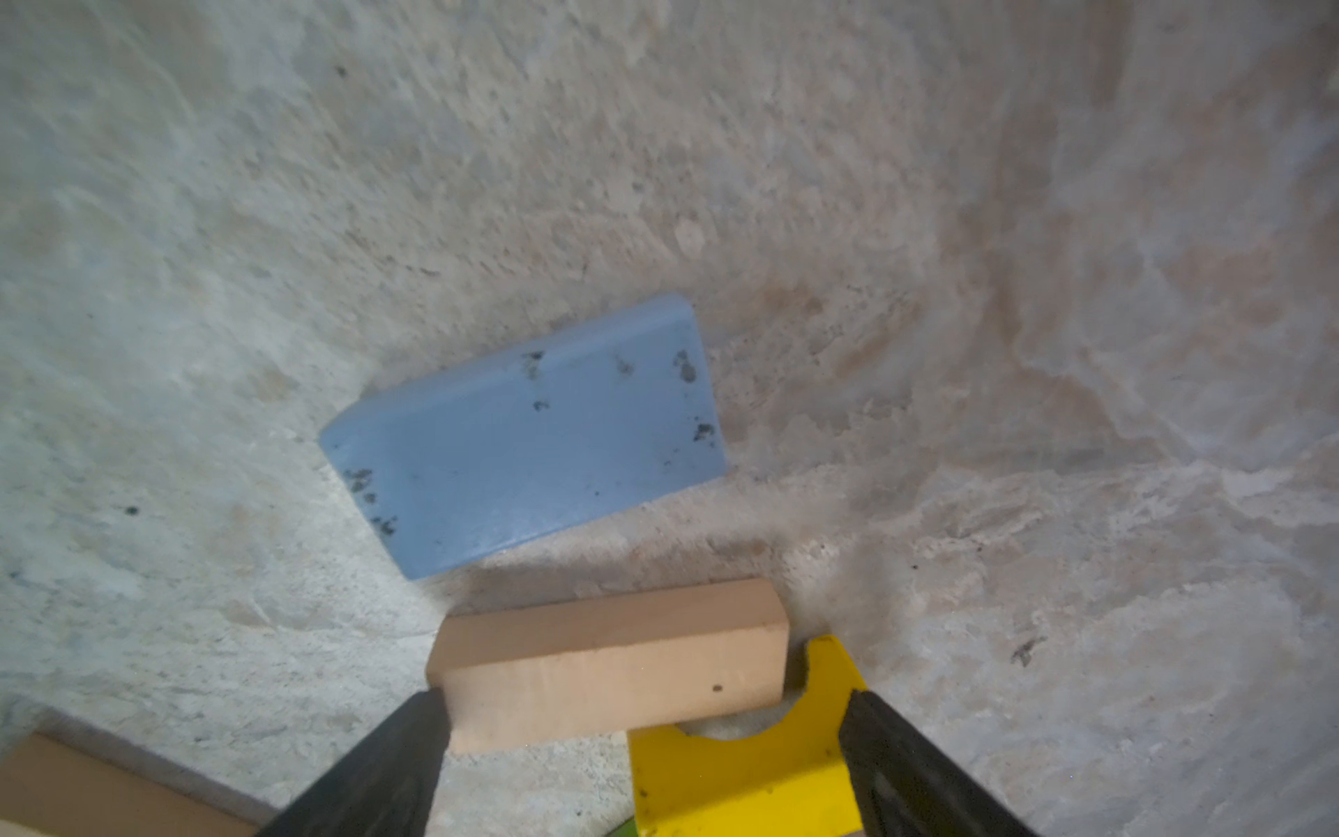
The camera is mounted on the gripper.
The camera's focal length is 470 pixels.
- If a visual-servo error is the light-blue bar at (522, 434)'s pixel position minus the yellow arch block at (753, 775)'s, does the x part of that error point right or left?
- Left.
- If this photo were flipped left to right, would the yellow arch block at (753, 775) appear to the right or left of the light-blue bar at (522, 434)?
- Left.
